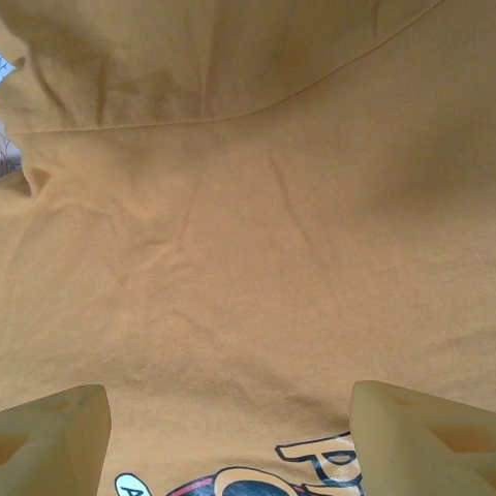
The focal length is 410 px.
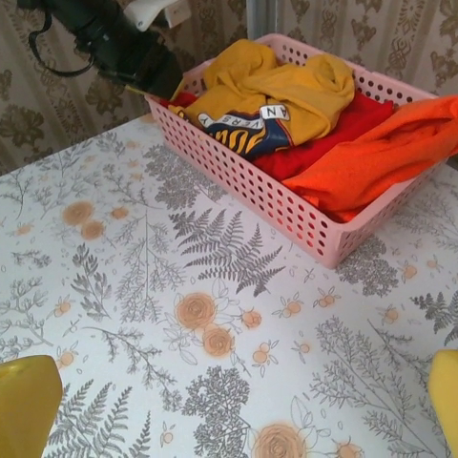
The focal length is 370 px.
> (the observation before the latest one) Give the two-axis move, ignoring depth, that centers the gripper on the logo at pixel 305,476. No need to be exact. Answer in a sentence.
In the plane perpendicular to the gripper's axis, the tool must move to align with the logo at pixel 305,476 by 3 cm right and 9 cm down.
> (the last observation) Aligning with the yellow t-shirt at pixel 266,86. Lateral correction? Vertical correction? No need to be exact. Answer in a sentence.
Pointing the fingers straight at the yellow t-shirt at pixel 266,86 calls for a shift of 4 cm right and 4 cm up.
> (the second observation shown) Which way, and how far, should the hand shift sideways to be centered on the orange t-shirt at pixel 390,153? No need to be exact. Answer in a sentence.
Measured sideways from the fingers, the position of the orange t-shirt at pixel 390,153 is 14 cm right.
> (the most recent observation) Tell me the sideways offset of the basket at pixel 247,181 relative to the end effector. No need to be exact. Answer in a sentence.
The lateral shift required before the jaws line up with the basket at pixel 247,181 is 1 cm right.
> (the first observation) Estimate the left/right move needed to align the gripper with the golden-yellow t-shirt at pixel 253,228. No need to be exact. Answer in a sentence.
In the left-right direction, the golden-yellow t-shirt at pixel 253,228 is displaced from the claw by 1 cm right.
